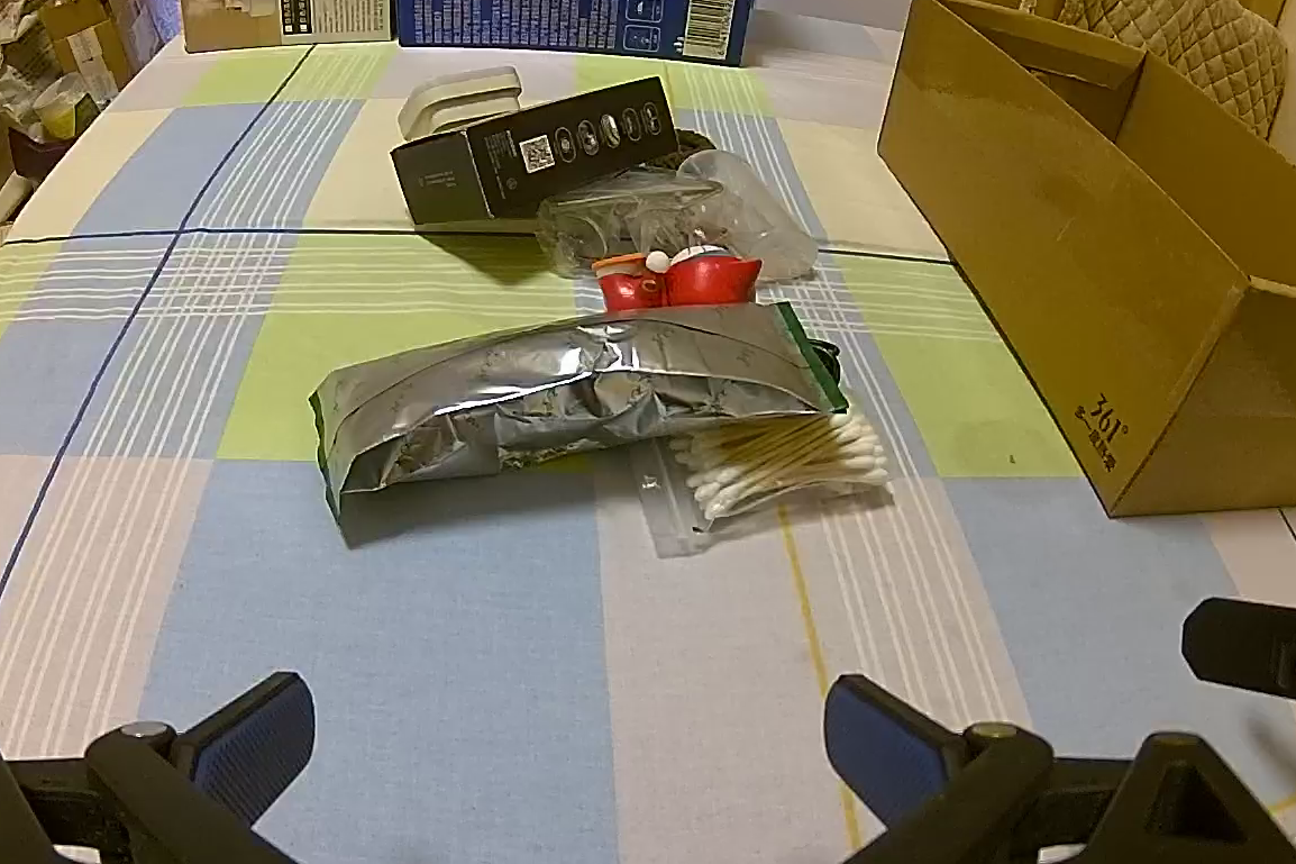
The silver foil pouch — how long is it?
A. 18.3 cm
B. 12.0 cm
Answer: A
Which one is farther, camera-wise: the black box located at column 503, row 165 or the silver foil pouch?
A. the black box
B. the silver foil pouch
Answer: A
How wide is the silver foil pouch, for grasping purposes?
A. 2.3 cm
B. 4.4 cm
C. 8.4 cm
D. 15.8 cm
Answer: B
